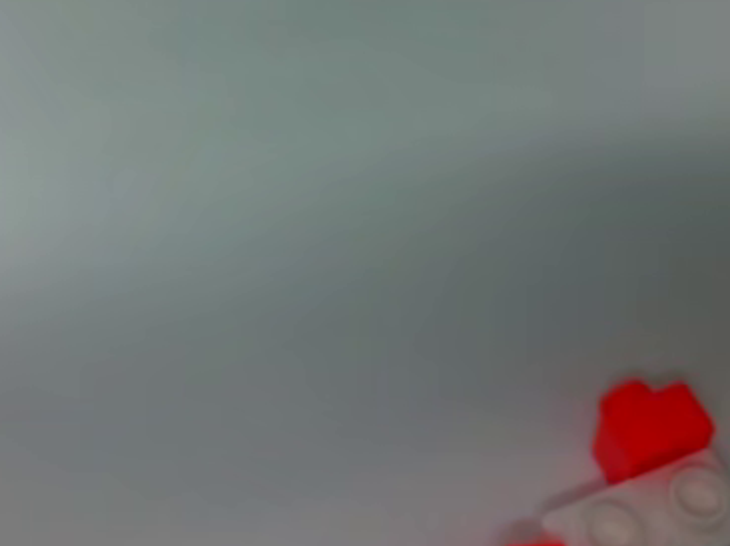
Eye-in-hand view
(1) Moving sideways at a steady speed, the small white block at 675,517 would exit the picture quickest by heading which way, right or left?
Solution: right
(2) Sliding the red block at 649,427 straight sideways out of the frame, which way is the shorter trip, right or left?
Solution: right
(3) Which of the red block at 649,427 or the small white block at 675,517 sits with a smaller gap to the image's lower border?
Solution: the small white block
